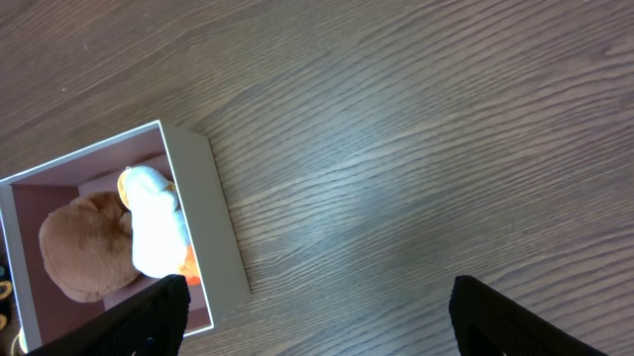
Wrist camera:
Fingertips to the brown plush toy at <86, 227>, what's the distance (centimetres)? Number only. 31.7
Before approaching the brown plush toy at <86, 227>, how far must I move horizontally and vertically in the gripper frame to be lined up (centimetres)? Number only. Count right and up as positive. -22.7, -10.7
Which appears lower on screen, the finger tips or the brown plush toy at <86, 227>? the finger tips
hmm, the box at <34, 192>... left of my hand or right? left
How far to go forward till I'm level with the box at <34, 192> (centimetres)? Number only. 23.7
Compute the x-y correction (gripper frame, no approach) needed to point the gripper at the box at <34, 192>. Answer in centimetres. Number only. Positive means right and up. -30.9, -9.0
